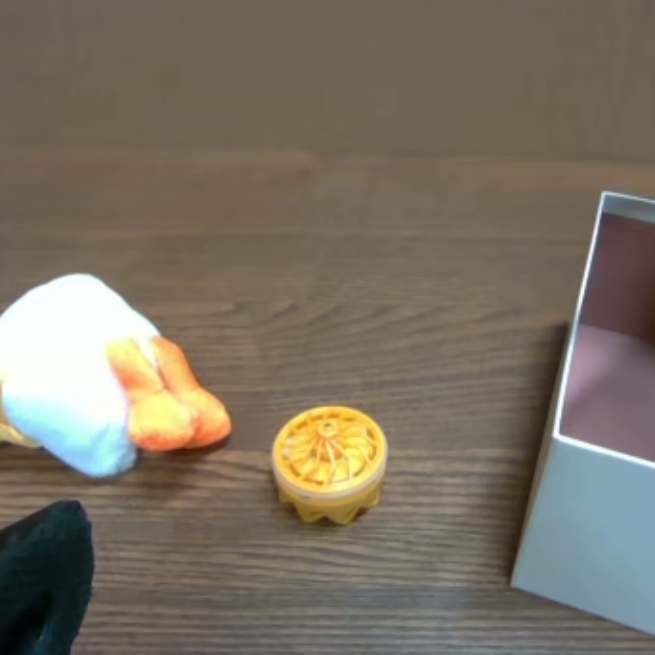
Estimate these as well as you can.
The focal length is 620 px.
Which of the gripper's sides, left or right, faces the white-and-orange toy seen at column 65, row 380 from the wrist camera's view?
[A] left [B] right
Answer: [A] left
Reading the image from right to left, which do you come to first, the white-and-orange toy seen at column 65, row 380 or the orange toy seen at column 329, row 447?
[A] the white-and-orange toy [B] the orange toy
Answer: [B] the orange toy
